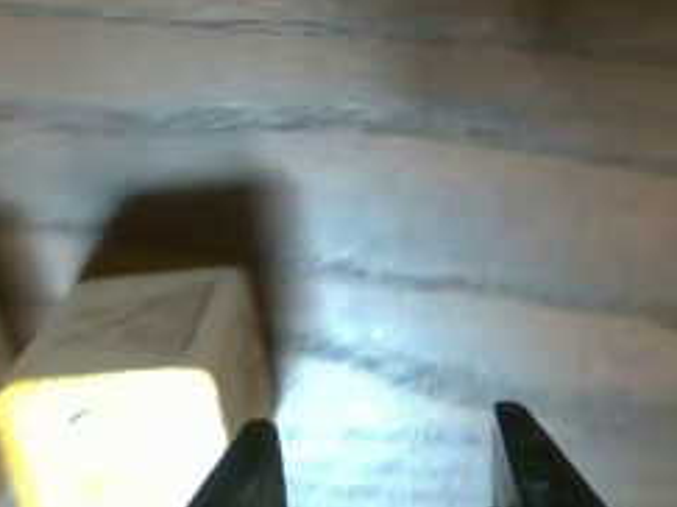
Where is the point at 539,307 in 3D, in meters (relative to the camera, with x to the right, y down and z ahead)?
(0.032, 0.008, 0.145)

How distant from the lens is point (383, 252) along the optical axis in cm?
14.3

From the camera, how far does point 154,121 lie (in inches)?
5.36

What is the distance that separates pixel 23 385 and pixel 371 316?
0.176 feet

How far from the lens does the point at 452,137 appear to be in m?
0.134

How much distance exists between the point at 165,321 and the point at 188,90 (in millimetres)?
34

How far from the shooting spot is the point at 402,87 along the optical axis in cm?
13.1

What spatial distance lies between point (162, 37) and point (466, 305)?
0.063 m

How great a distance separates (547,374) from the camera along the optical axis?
5.90 inches

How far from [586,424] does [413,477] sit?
0.031 metres

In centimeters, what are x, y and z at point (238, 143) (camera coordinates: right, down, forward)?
(-1.5, -1.7, 13.7)

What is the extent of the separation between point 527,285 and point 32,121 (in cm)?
8.1

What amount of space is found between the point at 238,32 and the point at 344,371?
2.30 inches

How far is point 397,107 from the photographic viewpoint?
132mm

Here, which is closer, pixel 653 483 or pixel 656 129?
pixel 656 129

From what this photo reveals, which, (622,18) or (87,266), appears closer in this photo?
(622,18)

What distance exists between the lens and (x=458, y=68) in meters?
0.129

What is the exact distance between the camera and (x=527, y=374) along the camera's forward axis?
0.150m

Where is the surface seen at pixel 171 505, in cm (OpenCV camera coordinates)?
(-2.3, 3.4, 12.9)

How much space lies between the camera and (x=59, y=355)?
5.02 inches
